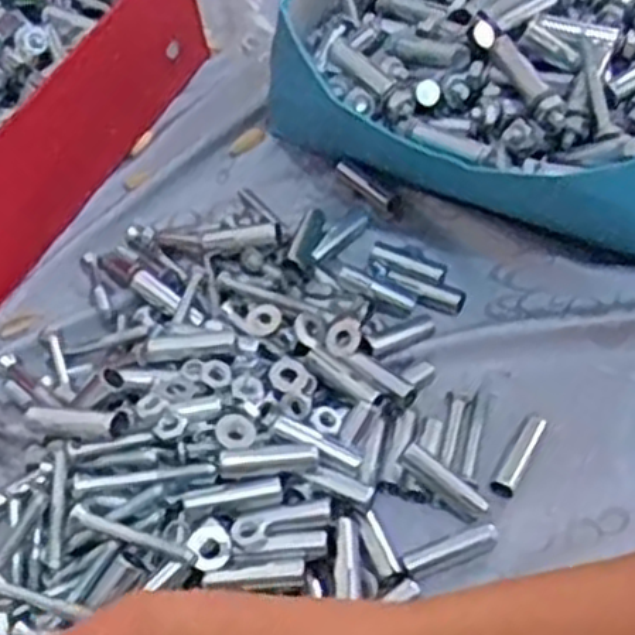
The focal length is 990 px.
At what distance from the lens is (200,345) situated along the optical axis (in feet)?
1.432

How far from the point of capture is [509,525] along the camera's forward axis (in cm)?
39.6

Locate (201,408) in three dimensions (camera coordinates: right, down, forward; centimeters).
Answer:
(-4.8, 3.8, 41.4)

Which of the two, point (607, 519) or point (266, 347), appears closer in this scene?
point (607, 519)

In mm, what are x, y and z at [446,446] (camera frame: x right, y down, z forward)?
(56, 56, 425)

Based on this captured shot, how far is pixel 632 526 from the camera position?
0.385 meters

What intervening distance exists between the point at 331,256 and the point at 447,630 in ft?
0.867

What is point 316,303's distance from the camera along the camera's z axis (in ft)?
1.551

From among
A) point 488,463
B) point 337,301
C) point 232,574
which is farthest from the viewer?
point 337,301

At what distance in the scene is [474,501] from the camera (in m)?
0.399

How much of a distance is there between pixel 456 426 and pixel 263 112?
24.0cm

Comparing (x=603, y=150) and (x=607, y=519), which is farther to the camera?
(x=603, y=150)

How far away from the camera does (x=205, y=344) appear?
43.7 centimetres

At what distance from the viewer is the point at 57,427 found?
1.343 ft

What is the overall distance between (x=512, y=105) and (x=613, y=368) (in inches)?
5.01

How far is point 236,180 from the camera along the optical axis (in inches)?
21.94

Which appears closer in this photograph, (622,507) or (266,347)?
(622,507)

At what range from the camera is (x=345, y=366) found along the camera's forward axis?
0.435m

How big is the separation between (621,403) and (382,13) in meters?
0.247

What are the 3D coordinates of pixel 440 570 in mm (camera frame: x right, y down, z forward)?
(49, 101, 383)

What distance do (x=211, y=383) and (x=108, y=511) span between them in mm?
69

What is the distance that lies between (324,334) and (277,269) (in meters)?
0.049

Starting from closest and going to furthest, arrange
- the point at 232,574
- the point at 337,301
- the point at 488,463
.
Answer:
the point at 232,574 → the point at 488,463 → the point at 337,301
